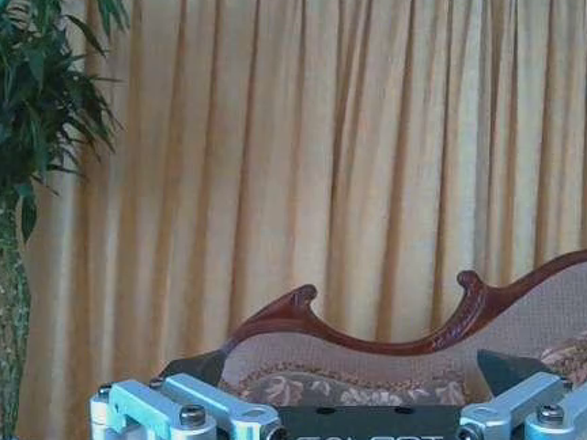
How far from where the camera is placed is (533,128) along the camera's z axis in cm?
237.1

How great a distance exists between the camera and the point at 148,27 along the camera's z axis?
2386 mm

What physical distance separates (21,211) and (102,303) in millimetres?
591

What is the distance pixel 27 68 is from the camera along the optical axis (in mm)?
1668

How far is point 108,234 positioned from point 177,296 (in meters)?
0.398

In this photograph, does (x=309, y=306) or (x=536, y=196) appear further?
(x=536, y=196)

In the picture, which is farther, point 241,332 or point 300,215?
point 300,215

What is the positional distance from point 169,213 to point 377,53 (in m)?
1.160

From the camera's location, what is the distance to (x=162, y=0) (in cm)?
239.0

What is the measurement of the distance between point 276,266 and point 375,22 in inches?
46.29

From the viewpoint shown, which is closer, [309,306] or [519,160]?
[309,306]

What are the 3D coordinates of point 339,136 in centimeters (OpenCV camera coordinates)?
(20.3, -36.8, 237.4)

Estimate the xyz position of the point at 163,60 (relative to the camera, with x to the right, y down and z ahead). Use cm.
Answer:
(-56.1, -69.3, 238.1)

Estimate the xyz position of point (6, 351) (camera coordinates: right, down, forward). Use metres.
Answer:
(-0.918, 0.422, 1.747)

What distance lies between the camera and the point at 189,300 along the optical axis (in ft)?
7.761

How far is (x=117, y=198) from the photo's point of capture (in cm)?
235.7

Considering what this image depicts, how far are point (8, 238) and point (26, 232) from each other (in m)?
0.153

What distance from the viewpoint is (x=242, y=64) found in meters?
2.385

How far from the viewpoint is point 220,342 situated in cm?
233.6

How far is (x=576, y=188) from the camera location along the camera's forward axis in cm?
238.5

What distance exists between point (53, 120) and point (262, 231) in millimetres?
964
